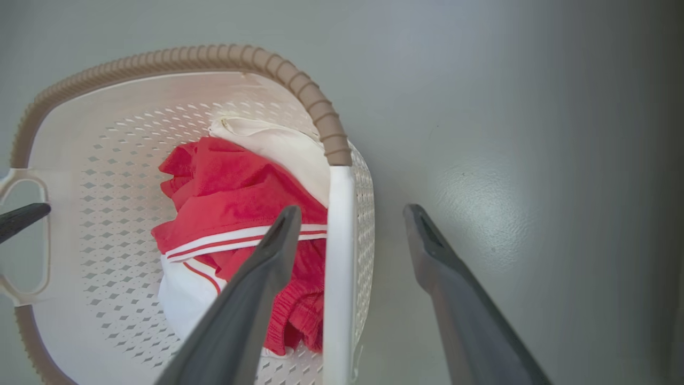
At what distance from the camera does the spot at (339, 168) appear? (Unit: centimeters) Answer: The camera is 10.0 cm from the spot at (339, 168).
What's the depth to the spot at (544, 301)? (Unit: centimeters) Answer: The spot at (544, 301) sits about 19.7 cm away.
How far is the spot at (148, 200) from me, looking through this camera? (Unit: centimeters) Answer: 26.3 cm or so.
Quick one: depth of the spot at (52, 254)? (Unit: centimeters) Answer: Close to 20.9 cm.
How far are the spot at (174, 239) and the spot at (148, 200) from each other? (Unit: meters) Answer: ~0.084 m
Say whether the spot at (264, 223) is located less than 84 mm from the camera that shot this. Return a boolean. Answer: false
